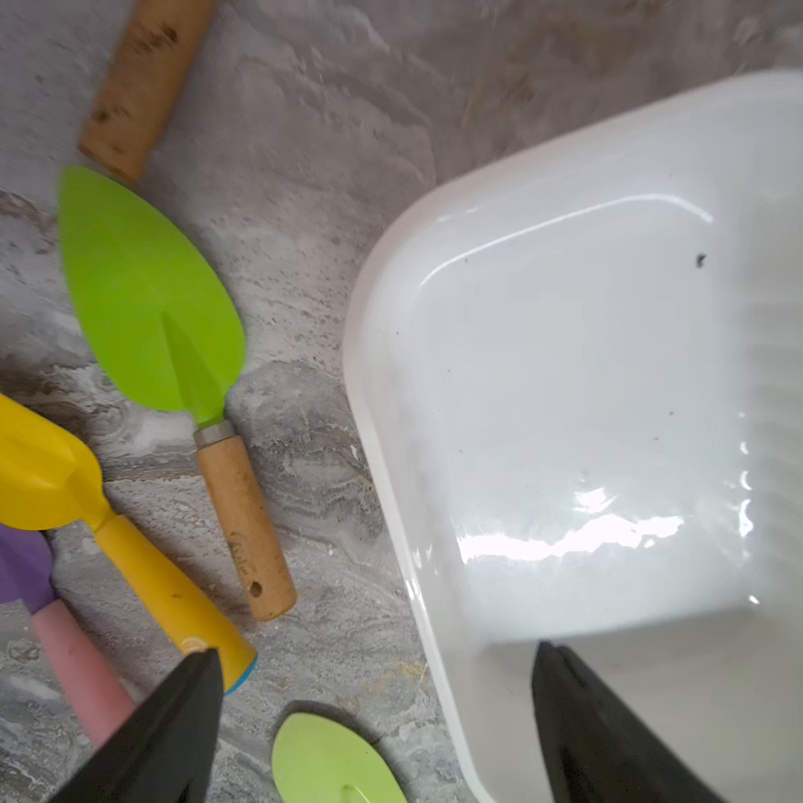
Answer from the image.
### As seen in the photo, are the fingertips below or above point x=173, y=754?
above

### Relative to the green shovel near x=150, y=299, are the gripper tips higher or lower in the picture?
lower

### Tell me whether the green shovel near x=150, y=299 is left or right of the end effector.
left

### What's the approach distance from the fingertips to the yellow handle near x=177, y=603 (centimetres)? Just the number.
9.6

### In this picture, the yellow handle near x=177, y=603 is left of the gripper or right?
left

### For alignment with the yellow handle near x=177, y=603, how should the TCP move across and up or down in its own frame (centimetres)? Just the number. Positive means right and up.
-9.9, -9.2

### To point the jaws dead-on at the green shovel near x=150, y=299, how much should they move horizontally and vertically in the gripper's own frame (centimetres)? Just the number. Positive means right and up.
-9.9, 4.0

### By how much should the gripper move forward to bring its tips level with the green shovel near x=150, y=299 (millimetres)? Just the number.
133

